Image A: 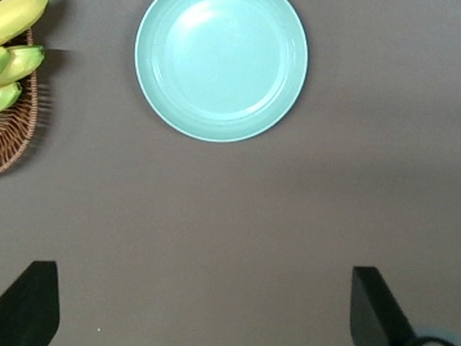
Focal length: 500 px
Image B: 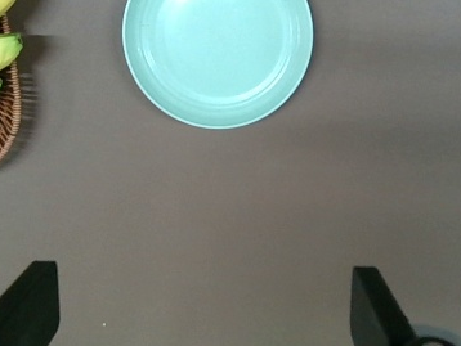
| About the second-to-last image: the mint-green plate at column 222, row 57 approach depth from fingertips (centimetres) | 44.0 |
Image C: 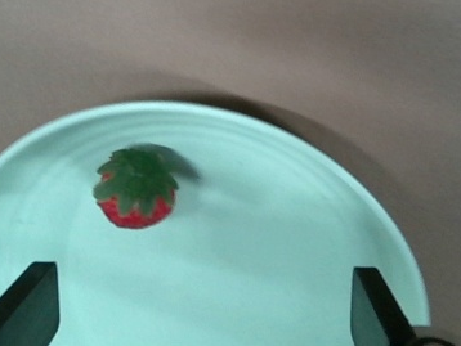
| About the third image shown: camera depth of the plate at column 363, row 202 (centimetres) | 17.7 |
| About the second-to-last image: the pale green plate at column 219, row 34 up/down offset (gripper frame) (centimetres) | 10.6 up |
